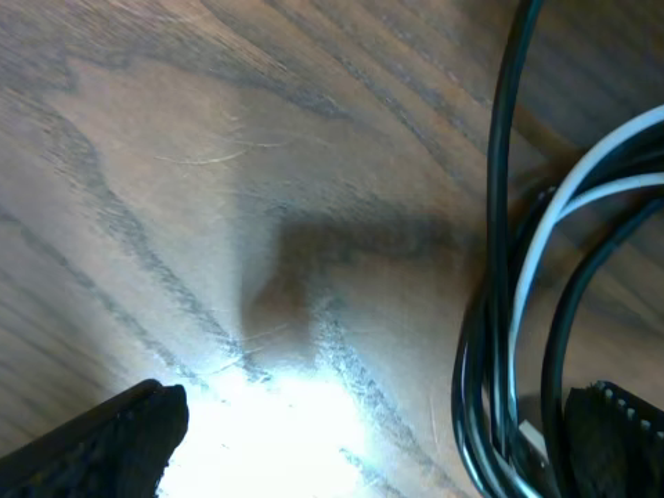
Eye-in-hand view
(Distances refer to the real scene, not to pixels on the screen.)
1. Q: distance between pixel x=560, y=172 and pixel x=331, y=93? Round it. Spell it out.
six centimetres
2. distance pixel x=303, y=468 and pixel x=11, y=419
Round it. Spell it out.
nine centimetres
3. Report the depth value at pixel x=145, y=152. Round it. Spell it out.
thirteen centimetres
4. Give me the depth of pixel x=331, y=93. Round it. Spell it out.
twelve centimetres
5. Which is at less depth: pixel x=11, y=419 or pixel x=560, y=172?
pixel x=560, y=172
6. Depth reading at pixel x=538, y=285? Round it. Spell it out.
twelve centimetres
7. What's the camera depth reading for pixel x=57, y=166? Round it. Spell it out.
thirteen centimetres
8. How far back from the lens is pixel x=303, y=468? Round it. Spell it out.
fourteen centimetres
